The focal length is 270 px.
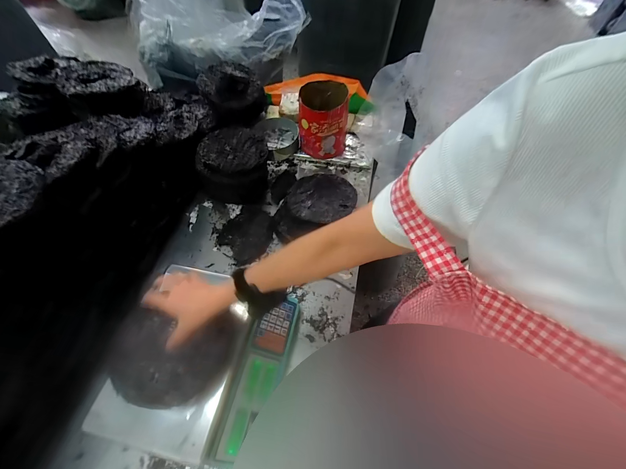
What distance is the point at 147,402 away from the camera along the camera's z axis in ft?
1.45

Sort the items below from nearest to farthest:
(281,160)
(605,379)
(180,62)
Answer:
(605,379) → (281,160) → (180,62)

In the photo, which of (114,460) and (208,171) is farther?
(208,171)

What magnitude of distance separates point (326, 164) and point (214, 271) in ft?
1.66

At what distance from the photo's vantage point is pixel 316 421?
1.810ft

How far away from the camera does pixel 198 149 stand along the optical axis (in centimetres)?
79.8

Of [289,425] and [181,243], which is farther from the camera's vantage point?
[181,243]

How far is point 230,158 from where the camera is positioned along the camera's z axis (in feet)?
2.57

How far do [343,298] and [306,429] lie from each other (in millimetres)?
283

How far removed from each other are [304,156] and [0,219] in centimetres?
73.7

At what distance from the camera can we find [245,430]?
1.689 ft

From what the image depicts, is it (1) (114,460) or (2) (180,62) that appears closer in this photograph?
(1) (114,460)

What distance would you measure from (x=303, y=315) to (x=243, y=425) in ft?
0.81

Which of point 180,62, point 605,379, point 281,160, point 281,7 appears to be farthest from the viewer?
point 281,7

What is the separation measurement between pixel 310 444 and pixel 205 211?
666 mm

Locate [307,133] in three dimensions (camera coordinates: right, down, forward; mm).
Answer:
(-17, -319, 855)

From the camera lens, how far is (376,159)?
931 mm

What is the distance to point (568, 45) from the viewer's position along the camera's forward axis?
0.550ft

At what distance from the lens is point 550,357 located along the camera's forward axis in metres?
0.21

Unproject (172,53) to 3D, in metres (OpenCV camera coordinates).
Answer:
(-0.547, -0.707, 1.053)

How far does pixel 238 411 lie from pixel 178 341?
201 millimetres

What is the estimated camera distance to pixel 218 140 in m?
0.82

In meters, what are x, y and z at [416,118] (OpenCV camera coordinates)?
(0.419, -0.471, 1.092)
